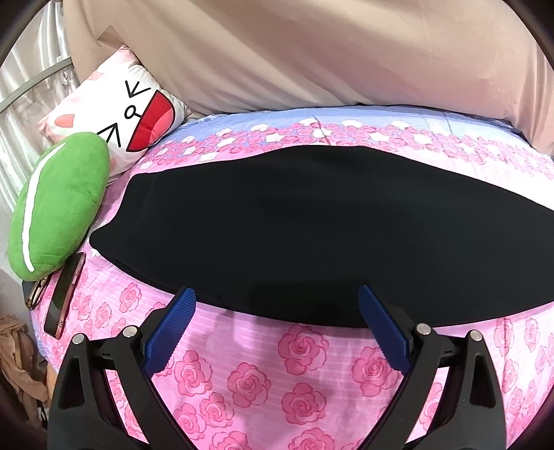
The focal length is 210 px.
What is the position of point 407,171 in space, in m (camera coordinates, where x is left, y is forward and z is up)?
(-0.163, 0.223, 0.068)

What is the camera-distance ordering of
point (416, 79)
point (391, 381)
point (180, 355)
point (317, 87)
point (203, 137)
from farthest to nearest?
point (203, 137)
point (317, 87)
point (416, 79)
point (180, 355)
point (391, 381)

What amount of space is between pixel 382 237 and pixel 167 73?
24.48 inches

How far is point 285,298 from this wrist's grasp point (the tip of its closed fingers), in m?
0.042

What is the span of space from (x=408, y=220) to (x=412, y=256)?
40 millimetres

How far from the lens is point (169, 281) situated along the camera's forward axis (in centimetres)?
19.4

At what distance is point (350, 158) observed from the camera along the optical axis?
0.798 feet

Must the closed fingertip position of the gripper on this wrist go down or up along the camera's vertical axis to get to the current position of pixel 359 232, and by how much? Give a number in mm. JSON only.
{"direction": "up", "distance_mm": 28}

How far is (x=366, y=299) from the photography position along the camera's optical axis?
0.104 metres

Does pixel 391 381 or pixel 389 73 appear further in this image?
pixel 389 73

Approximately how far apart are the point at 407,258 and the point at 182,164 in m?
0.405

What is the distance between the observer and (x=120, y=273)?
0.717 ft

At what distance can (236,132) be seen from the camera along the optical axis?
436mm

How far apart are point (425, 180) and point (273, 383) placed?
265 mm

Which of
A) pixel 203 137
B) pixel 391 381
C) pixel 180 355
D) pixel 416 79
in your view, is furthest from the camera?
pixel 203 137

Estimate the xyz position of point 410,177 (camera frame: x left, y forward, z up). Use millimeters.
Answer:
(-164, 216, 58)

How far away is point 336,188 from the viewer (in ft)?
0.733

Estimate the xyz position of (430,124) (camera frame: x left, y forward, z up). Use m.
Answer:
(-0.333, 0.330, 0.217)

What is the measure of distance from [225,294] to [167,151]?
0.440 m

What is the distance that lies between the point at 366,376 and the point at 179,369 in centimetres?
14.8

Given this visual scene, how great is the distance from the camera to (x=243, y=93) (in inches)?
17.45

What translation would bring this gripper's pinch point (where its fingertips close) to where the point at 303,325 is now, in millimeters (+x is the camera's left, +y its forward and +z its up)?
(-22, 20, -42)

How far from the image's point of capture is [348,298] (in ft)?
0.501

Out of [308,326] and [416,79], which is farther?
[416,79]

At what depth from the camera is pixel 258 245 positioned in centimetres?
20.0

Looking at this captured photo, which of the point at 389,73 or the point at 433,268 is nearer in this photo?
the point at 433,268

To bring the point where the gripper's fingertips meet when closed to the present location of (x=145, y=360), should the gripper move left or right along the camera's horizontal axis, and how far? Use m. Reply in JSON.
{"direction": "left", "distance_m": 0.048}
